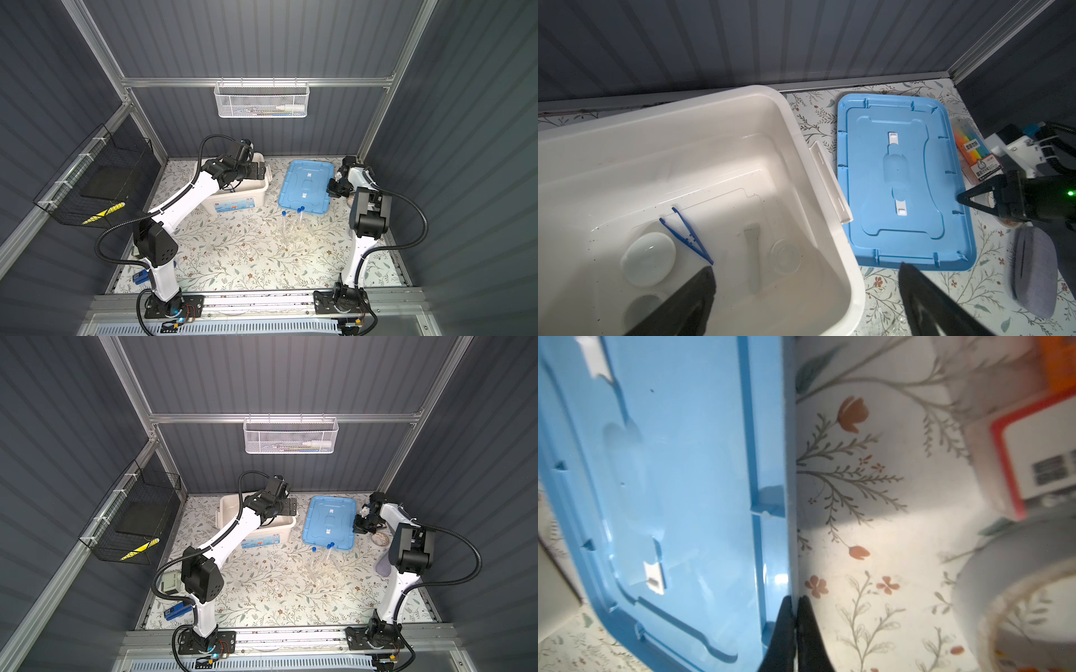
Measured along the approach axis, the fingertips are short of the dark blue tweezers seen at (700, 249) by 14.8 cm.
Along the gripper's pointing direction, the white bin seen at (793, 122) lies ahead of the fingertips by 14.0 cm.
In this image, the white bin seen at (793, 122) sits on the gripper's left.
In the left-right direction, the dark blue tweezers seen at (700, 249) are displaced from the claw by 16.3 cm left.
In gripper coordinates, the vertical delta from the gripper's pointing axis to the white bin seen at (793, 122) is 3.8 cm up.
